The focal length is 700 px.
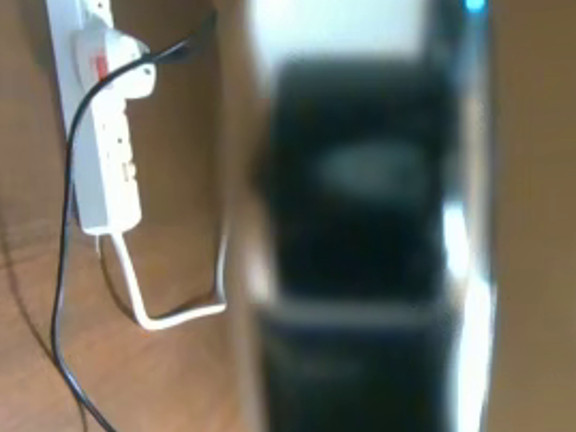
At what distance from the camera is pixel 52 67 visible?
56.1 centimetres

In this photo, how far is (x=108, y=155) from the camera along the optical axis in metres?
0.570

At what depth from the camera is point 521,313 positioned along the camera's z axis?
2.710 feet

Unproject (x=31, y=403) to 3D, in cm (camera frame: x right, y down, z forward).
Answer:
(-16.2, 12.1, 48.0)

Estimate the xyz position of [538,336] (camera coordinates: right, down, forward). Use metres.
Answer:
(0.310, 0.150, 0.823)

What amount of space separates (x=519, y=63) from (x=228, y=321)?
0.465 m

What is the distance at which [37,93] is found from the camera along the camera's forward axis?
21.06 inches

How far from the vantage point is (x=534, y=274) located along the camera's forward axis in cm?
81.7

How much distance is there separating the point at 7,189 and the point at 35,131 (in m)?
0.059

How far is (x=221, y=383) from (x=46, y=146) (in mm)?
370

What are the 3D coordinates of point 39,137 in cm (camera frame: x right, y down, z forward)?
(-17.3, -5.6, 53.0)

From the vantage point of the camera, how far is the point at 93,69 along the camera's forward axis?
544mm

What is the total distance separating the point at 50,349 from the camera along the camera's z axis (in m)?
0.508

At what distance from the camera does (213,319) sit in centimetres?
80.6

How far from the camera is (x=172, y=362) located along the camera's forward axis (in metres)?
0.687
